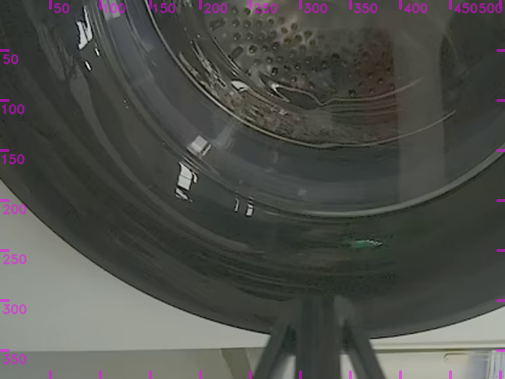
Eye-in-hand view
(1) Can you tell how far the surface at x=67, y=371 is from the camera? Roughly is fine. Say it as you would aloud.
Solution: Eighty-nine centimetres.
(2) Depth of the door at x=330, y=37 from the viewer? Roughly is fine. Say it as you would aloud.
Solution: Forty-one centimetres.
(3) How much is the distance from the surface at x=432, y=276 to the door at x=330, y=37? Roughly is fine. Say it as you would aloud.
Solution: Eighteen centimetres.
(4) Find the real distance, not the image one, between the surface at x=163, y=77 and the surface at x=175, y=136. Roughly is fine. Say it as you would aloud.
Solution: Four centimetres.
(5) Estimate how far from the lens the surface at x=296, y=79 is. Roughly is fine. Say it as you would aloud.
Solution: Forty-three centimetres.
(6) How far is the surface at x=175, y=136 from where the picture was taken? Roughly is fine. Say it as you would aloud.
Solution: Forty-three centimetres.
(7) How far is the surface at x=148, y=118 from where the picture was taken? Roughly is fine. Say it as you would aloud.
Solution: Forty-two centimetres.
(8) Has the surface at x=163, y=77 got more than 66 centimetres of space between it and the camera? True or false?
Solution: False.
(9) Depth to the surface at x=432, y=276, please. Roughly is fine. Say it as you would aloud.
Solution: Forty centimetres.
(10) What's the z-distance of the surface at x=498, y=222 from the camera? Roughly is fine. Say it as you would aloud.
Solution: Thirty-eight centimetres.
